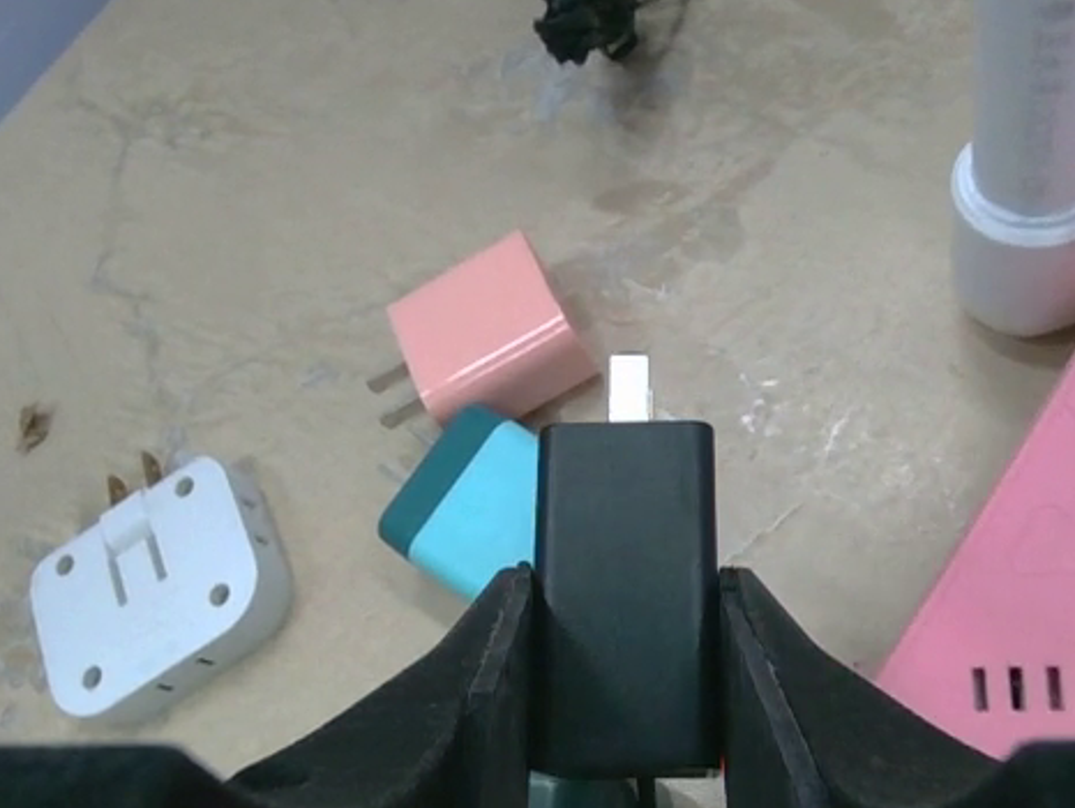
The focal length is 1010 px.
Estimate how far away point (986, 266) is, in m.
0.21
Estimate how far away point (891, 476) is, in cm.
23.3
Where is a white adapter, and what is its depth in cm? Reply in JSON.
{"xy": [164, 589], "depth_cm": 25.6}
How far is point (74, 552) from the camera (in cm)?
26.9
